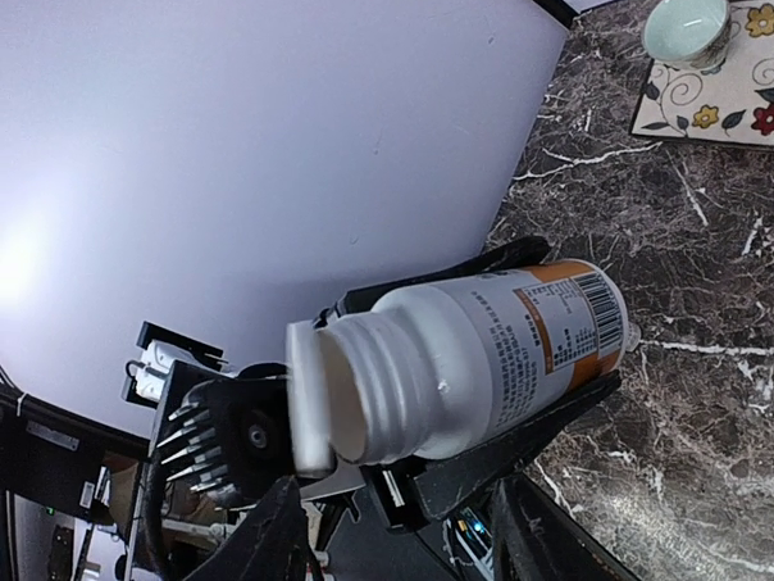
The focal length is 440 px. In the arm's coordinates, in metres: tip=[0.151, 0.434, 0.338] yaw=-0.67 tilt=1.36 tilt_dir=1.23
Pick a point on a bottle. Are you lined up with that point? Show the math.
Bottle: pixel (451, 362)
Spot straight below the gripper: (757, 499)
Error right in the image ≈ 0.018 m (as if seen from straight overhead; perspective puts the point's pixel left of the landing spot)
Error up in the image ≈ 0.030 m
Image right, in the arm's axes = (cos(yaw), sin(yaw)) = (cos(-0.67), sin(-0.67)) = (0.784, -0.621)
Image up, in the arm's axes = (-sin(yaw), cos(yaw)) = (0.621, 0.784)
Move = error right × image right + error up × image up = 0.018 × (0.784, -0.621) + 0.030 × (0.621, 0.784) = (0.033, 0.012) m
Target = tip + move = (0.151, 0.434) + (0.033, 0.012) = (0.184, 0.446) m
Length of the move = √(0.033² + 0.012²) = 0.035 m
Lined up (within 0.02 m)? 0.035 ≥ 0.02, so no
